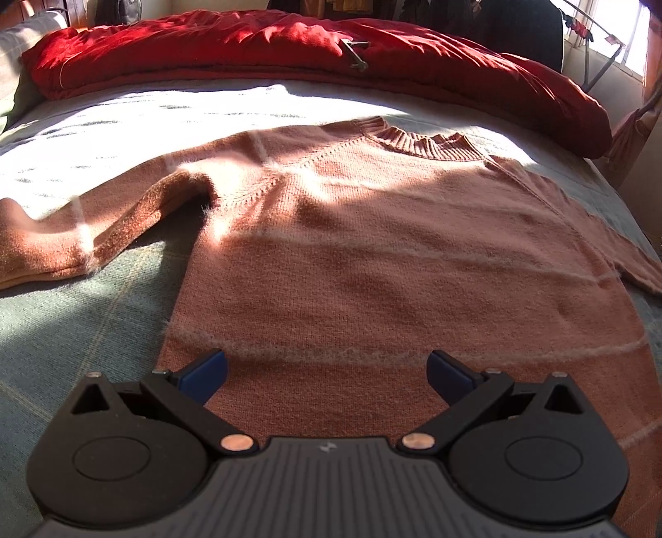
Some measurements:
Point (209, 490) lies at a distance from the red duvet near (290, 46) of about 70.3 centimeters.
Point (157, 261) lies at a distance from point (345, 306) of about 14.6 centimeters.
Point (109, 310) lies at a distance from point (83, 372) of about 5.0 centimeters.
